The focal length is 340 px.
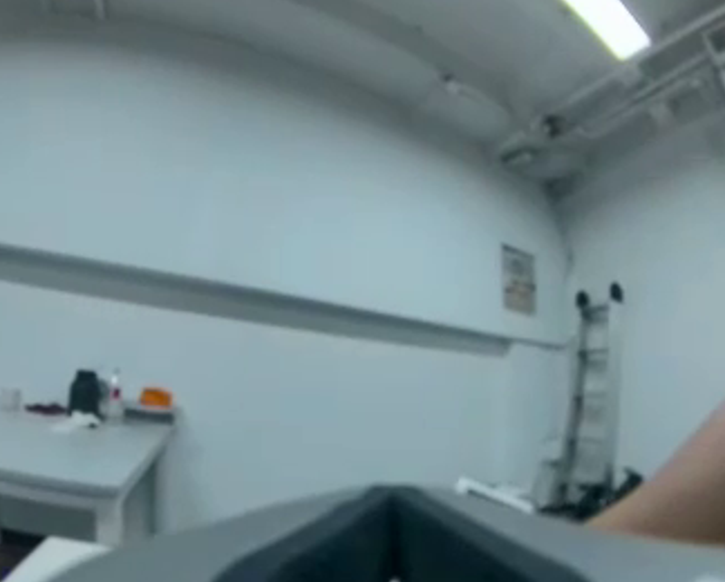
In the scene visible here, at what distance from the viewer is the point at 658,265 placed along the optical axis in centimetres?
209.3

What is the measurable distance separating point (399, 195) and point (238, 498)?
6.786ft

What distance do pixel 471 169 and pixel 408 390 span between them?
1.81m

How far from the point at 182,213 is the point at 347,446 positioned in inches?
61.94

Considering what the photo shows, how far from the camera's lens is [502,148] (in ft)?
8.42

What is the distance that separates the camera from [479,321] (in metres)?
2.33

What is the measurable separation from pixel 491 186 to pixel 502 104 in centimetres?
67.5

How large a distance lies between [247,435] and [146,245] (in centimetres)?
109.9

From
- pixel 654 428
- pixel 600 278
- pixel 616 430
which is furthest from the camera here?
pixel 600 278

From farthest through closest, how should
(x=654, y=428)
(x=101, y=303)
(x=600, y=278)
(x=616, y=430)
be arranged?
(x=600, y=278)
(x=616, y=430)
(x=654, y=428)
(x=101, y=303)

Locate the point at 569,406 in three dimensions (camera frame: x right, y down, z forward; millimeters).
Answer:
(1745, 960, 2445)

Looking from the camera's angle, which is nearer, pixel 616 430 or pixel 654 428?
pixel 654 428

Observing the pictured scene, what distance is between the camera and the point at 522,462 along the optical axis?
233.0 centimetres

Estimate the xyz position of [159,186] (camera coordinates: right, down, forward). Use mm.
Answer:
(-1063, -556, 1630)

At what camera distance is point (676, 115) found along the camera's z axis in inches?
77.66

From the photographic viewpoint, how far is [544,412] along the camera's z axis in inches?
99.36

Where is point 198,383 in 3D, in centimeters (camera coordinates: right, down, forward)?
(-84.7, 46.3, 160.9)

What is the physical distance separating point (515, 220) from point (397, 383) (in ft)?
5.78

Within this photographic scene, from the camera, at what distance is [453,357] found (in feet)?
7.44

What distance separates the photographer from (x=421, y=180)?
2347 mm

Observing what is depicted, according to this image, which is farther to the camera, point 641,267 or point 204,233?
point 641,267

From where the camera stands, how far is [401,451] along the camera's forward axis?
1.97 meters

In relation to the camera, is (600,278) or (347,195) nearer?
(347,195)
